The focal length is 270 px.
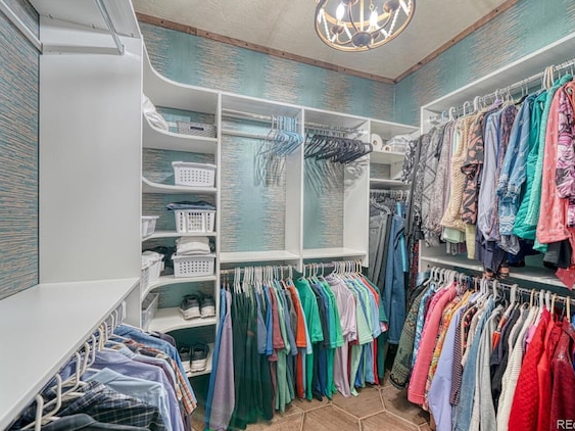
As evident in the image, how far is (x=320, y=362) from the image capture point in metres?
2.03

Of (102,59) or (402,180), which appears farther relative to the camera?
(402,180)

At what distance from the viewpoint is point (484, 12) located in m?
1.87

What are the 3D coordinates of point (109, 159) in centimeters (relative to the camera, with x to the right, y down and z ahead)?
(-72, -23, 113)

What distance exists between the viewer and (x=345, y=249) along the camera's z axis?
2.39 meters

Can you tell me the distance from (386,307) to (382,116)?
186 cm

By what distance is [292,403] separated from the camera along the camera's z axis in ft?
6.36

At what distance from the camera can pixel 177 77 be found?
2067 millimetres

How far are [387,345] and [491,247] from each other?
132cm

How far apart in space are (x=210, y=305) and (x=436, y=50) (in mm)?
2739

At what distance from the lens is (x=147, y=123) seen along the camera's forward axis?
1373 millimetres

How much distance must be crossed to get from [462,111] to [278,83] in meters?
1.46

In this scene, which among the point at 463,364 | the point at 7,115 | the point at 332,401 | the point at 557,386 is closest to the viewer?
the point at 7,115

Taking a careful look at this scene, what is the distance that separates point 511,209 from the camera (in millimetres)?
1253

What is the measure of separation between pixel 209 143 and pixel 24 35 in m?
0.97

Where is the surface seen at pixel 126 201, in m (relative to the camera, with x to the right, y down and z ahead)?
(-0.67, -0.06, 1.14)

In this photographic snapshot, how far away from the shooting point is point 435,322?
5.33 ft

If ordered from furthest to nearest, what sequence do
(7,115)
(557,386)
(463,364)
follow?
(463,364) → (557,386) → (7,115)

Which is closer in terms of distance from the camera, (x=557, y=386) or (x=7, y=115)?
(x=7, y=115)

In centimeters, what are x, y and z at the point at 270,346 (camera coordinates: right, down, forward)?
(-11, 85, 175)

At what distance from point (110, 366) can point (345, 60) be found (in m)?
2.67

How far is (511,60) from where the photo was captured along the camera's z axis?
69.8 inches

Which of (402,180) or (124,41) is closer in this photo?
(124,41)
